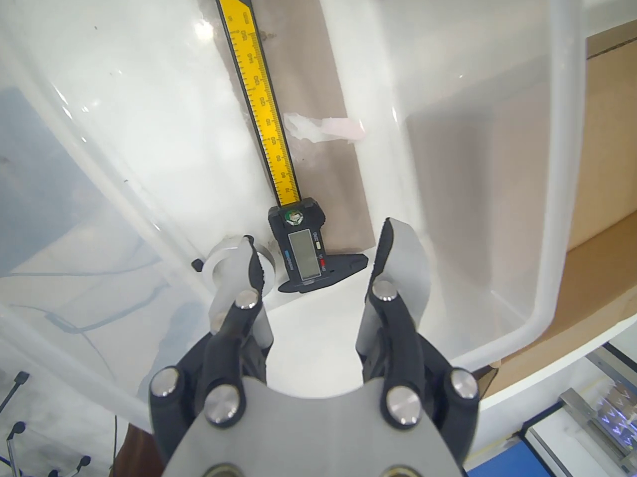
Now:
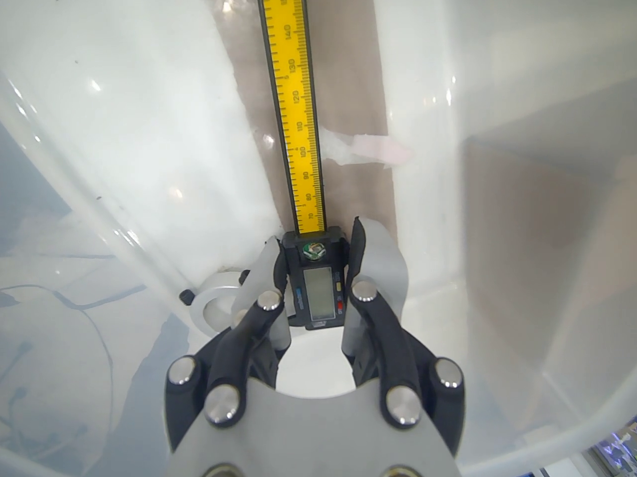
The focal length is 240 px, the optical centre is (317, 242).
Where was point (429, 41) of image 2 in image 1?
[368, 45]
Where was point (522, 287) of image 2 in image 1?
[463, 223]
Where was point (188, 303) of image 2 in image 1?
[199, 269]
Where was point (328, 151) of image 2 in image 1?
[303, 132]
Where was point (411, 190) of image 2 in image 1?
[371, 160]
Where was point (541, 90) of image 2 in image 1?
[462, 73]
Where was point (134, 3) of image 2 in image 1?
[153, 30]
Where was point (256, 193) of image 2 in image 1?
[251, 170]
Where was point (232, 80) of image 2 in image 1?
[228, 83]
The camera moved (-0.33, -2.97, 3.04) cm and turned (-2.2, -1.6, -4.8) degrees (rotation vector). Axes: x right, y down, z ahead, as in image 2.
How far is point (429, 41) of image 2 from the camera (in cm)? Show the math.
Match in image 1: (368, 45)
Lens distortion: too large to triangulate
Depth ≈ 8.9 cm
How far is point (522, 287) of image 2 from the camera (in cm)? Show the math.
Match in image 1: (463, 223)
Lens distortion: too large to triangulate
Depth ≈ 10.5 cm
